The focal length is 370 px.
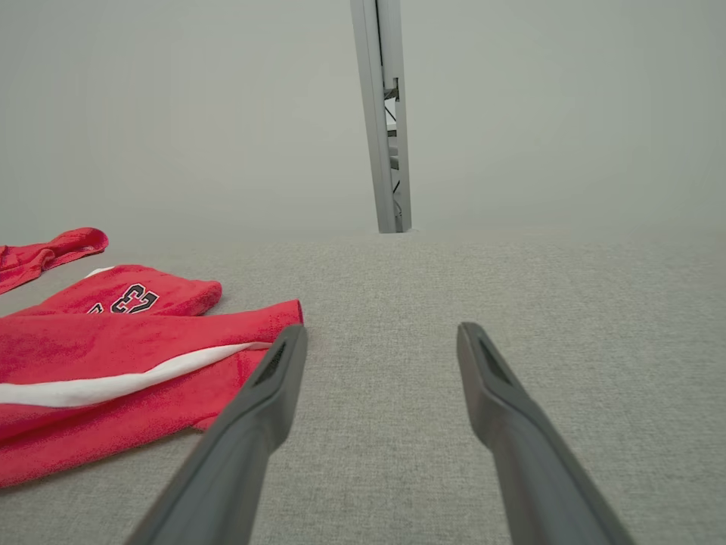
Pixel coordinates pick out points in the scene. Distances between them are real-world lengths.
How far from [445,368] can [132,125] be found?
0.719 meters

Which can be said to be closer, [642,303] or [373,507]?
[373,507]

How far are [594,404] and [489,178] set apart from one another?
1.736ft

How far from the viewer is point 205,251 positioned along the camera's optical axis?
43.7 centimetres

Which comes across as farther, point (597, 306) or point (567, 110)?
point (567, 110)

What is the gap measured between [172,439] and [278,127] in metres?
0.557

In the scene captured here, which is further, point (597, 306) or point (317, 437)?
point (597, 306)

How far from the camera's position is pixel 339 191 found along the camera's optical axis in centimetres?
69.2

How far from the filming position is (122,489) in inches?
7.23

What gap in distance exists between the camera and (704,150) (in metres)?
0.563

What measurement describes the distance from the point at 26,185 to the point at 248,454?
38.73 inches

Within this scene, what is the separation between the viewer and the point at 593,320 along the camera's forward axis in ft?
0.804

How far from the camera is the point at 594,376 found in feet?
0.669

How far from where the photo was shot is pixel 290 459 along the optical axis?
0.186 meters

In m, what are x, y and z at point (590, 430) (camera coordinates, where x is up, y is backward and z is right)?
(-0.077, -0.177, 0.110)

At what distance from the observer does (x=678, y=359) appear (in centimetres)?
20.8

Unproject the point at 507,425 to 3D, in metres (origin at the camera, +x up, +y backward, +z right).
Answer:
(-0.030, -0.074, 0.029)

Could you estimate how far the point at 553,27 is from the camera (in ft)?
1.705

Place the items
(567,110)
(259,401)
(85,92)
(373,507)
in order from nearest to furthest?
(259,401), (373,507), (567,110), (85,92)

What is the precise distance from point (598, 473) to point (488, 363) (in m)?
0.120

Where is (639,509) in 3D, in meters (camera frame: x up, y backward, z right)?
(-0.097, -0.145, 0.113)

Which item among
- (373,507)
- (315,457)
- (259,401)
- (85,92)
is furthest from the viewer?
(85,92)

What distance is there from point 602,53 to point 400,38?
11.66 inches
